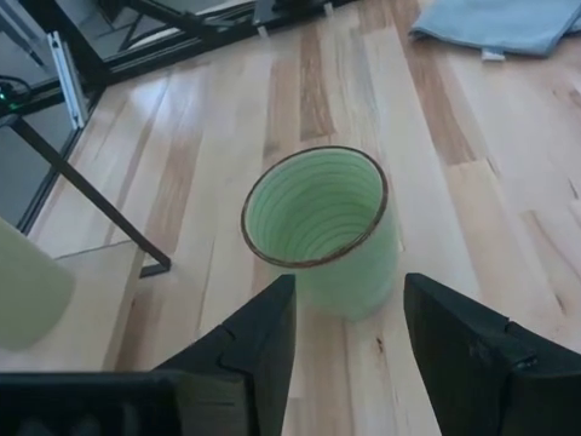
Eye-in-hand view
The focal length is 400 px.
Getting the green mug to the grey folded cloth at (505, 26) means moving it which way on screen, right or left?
right
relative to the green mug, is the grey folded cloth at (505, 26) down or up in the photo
up
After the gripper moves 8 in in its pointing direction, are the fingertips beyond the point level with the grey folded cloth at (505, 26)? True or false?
false
